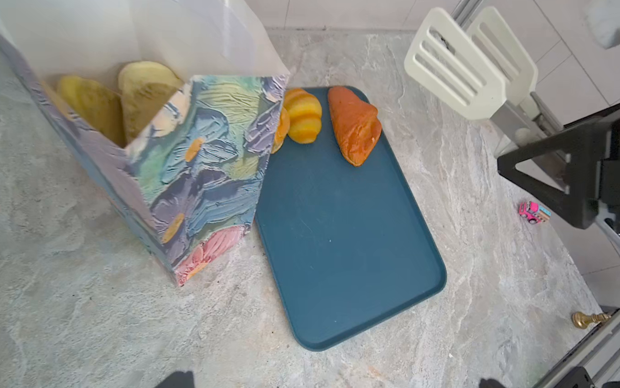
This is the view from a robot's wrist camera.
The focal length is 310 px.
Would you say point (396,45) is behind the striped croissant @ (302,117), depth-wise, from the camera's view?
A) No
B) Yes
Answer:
B
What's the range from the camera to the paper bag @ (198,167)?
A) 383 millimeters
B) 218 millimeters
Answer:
B
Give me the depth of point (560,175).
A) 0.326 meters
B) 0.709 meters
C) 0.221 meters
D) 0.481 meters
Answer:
C
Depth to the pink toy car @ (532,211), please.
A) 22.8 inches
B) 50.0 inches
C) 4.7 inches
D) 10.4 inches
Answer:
A
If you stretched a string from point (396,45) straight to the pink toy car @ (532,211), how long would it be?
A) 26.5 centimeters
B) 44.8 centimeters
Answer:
B
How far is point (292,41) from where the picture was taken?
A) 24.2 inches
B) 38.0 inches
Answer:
A
